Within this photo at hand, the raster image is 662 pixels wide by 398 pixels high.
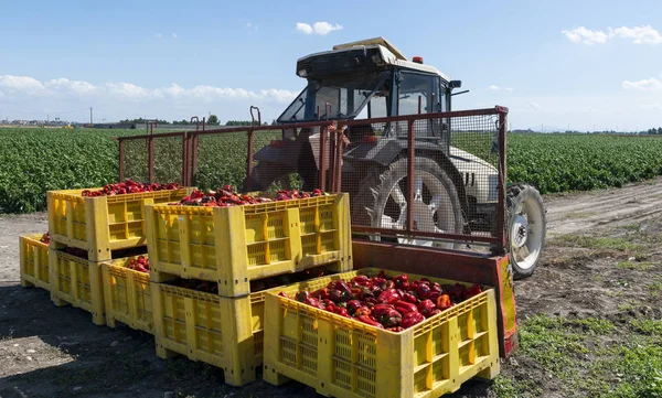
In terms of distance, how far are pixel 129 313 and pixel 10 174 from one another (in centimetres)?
1193

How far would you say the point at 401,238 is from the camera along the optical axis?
6020 millimetres

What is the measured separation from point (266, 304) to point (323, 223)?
1.07 m

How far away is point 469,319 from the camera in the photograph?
13.9ft

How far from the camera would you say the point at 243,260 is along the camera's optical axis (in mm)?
4422

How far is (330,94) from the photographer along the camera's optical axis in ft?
24.2

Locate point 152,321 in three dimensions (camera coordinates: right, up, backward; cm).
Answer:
(-167, -115, -545)

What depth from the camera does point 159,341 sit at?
5.10 metres

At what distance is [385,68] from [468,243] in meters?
2.59

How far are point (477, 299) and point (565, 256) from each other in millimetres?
5459

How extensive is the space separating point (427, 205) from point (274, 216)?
2173 millimetres

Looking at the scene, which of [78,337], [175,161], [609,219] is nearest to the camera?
[78,337]

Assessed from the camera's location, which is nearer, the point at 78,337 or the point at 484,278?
the point at 484,278

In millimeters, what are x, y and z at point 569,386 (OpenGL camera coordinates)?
(1841, -1446, -4465)

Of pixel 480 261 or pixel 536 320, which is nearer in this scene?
pixel 480 261

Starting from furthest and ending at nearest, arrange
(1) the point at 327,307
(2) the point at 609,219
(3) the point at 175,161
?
(2) the point at 609,219 → (3) the point at 175,161 → (1) the point at 327,307

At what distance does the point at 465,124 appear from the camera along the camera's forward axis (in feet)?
17.9

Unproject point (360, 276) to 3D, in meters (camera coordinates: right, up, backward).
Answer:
(0.27, -0.71, -5.30)

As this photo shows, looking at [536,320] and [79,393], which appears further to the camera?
[536,320]

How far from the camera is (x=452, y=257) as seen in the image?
511cm

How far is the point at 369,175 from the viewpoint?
20.0 ft

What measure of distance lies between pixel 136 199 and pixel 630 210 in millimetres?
13570

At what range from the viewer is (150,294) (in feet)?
17.7
